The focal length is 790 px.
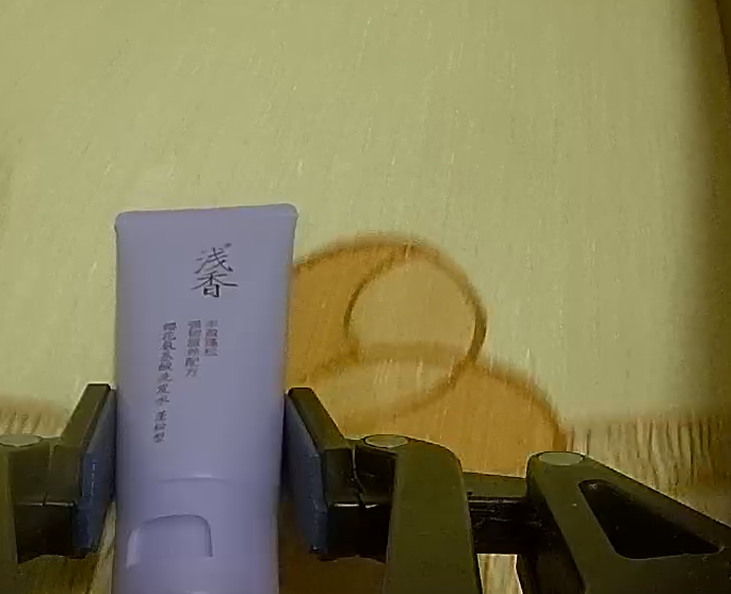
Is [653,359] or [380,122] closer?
[653,359]

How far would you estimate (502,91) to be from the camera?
24.2cm

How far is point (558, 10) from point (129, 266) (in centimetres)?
19.5

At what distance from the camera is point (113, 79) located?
0.23m

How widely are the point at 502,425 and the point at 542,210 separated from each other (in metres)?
0.07

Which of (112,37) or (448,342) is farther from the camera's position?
(112,37)

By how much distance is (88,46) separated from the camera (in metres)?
0.24

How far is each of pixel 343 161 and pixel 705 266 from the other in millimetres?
107

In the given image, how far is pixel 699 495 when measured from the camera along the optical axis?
0.17m

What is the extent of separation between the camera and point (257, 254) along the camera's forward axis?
16.0 centimetres

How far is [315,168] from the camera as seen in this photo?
0.703ft

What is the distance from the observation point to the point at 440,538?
80 mm

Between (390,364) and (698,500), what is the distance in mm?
80

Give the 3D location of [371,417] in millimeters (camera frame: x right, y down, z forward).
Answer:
(2, 26, 173)

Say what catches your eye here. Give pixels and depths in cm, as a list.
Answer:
- purple tube (201, 395): 13.2 cm

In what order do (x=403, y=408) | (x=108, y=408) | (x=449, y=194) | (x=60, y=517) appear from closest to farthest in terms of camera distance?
(x=60, y=517) → (x=108, y=408) → (x=403, y=408) → (x=449, y=194)

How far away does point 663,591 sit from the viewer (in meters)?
0.07

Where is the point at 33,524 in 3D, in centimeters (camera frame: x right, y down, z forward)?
(-3.8, 2.8, 8.7)
